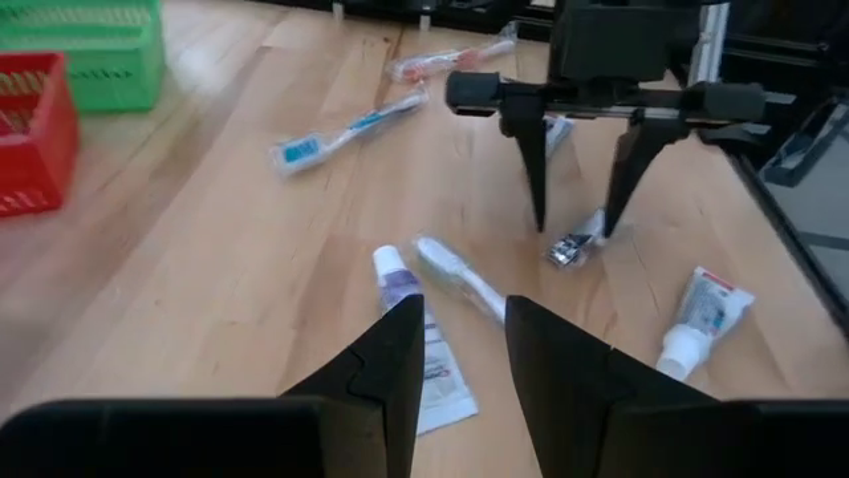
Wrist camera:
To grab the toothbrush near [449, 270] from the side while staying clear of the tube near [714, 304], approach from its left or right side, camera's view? left
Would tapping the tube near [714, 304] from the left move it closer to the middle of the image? no
